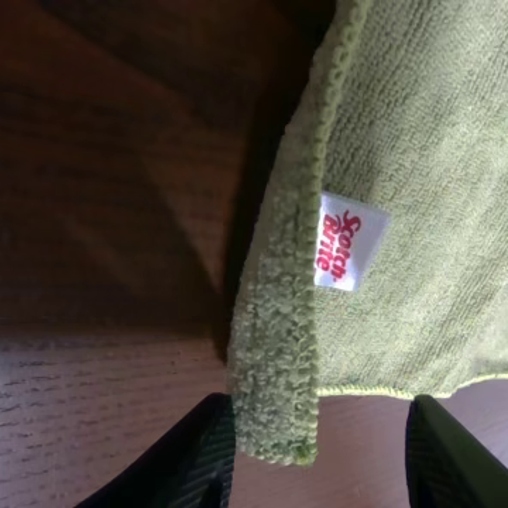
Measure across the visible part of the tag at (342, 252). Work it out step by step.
True size ≈ 2.4 cm
Endpoints: (333, 287), (357, 202)
Size in pixels = √((357 - 333)² + (287 - 202)²) = 88 px
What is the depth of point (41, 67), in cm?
6.3
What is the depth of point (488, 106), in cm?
12.7
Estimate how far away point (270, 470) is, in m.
0.161
